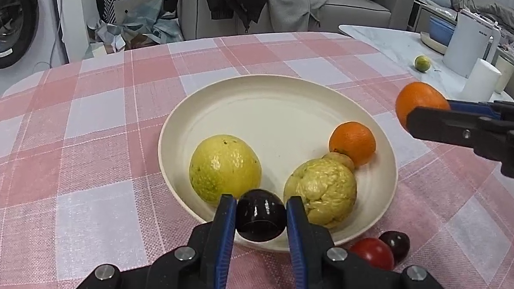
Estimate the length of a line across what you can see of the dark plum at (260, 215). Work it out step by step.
Actual size ≈ 2.5 cm
Edges: (260, 188), (260, 242)
Size in the image = 242 − 188 = 54 px
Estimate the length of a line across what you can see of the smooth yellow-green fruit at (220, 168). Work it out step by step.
Actual size ≈ 4.5 cm
Edges: (190, 181), (255, 154)
Size in the image = √((255 − 190)² + (181 − 154)²) = 70 px
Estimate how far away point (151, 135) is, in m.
0.236
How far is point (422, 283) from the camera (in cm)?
5.7
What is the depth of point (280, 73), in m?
0.346
